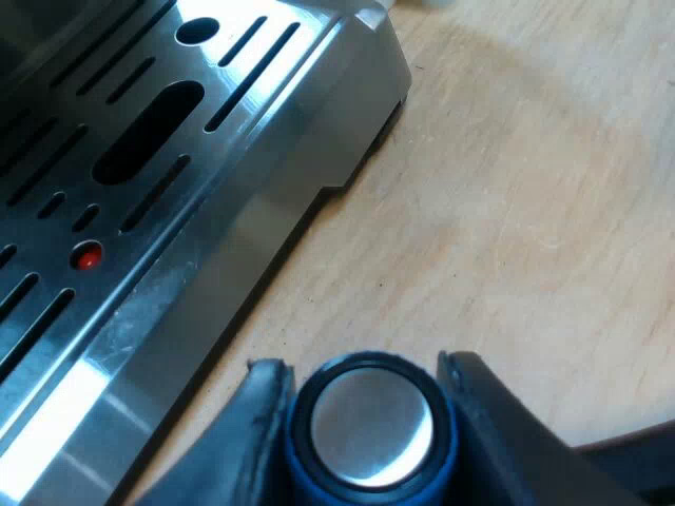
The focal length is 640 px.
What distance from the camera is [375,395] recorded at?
98 millimetres

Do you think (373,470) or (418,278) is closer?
(373,470)

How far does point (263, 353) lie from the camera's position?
22.5 cm

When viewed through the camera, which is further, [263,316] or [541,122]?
[541,122]

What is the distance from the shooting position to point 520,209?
246mm

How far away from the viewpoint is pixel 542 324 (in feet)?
0.718

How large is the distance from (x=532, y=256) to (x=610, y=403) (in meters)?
0.059

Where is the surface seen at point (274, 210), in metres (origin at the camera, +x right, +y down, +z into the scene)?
(-0.026, -0.021, 0.232)

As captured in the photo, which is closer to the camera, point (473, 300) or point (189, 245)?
point (189, 245)

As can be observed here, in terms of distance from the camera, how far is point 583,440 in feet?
0.644

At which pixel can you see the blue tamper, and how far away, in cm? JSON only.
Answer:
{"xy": [370, 427], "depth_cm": 9.5}

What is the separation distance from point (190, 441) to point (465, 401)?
13.8 centimetres

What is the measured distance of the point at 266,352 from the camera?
0.225 meters

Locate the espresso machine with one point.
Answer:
(159,200)

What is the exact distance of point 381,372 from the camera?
0.328 feet

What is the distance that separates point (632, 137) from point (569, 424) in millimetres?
125

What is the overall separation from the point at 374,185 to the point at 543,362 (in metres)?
0.098

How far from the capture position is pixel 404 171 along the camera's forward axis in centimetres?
26.4

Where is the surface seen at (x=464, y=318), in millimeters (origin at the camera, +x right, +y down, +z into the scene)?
(41, 17, 223)
